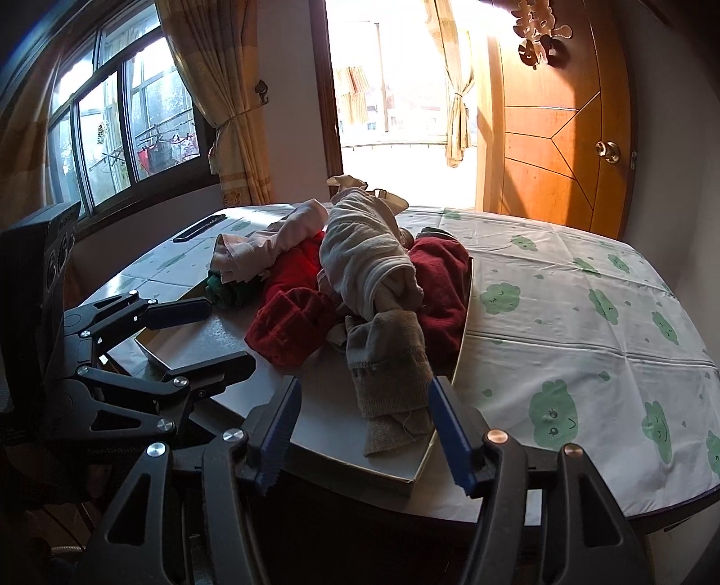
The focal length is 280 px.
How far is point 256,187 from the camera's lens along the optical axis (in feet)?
3.445

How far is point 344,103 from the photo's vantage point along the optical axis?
1507 millimetres

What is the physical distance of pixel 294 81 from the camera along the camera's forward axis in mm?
851

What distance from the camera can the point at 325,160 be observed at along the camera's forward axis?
3.589 feet

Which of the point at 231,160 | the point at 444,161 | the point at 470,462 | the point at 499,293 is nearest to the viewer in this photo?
the point at 470,462

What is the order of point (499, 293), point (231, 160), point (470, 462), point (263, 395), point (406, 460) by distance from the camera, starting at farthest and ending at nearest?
point (231, 160)
point (499, 293)
point (263, 395)
point (406, 460)
point (470, 462)

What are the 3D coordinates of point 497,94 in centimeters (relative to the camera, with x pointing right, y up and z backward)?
(60.0, 96.3, -84.5)

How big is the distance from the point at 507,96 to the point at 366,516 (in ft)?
4.451

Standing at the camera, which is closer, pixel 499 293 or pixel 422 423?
pixel 422 423

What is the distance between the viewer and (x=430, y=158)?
243.3 centimetres

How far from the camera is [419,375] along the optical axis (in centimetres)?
15.7

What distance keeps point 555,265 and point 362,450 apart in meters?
0.362

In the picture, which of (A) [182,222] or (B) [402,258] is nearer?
(B) [402,258]

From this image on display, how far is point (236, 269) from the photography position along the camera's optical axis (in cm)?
26.5

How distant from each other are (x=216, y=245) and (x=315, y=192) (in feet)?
3.311

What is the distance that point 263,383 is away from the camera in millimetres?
212

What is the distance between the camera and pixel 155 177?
3.470 ft

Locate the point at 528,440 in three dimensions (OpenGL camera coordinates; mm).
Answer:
(112, -89, -148)

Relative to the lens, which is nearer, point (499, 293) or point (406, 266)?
point (406, 266)

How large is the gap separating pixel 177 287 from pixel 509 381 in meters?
0.457

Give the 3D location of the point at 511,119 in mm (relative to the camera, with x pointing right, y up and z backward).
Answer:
(620, 792, -821)

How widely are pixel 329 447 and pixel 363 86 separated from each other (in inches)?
80.44

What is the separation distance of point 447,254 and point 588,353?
0.170m
